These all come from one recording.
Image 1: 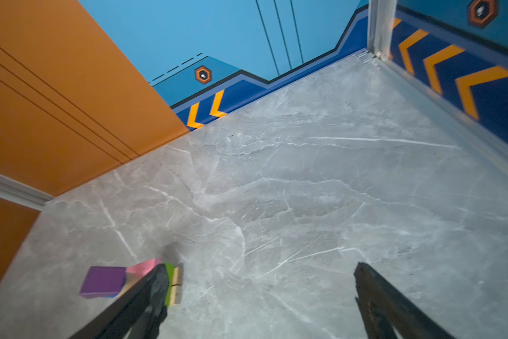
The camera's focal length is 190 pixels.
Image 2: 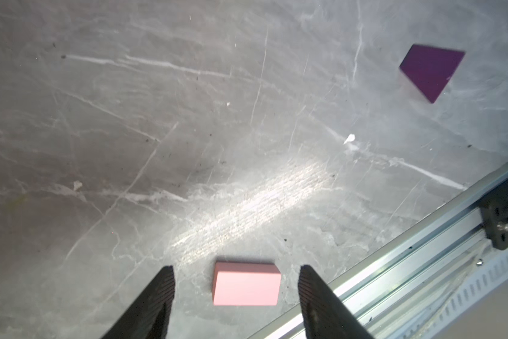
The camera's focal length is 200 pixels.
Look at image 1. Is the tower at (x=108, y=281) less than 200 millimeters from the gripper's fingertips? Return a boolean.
False
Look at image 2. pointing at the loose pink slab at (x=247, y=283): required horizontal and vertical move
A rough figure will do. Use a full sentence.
Lining the jaws up with the loose pink slab at (x=247, y=283) requires a translation of 10 millimeters right and 86 millimeters down.
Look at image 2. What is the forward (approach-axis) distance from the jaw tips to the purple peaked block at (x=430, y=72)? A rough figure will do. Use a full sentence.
The forward offset of the purple peaked block at (x=430, y=72) from the gripper's fingertips along the gripper's axis is 147 millimeters.
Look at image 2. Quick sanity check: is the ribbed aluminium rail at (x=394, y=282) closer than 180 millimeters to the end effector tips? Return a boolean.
False
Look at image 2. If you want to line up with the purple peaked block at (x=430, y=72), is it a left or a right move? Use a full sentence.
To grasp the purple peaked block at (x=430, y=72), the jaws have to slide right.
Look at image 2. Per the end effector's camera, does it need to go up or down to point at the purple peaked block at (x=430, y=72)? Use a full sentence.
The gripper, to aim squarely at the purple peaked block at (x=430, y=72), must move in the image up.
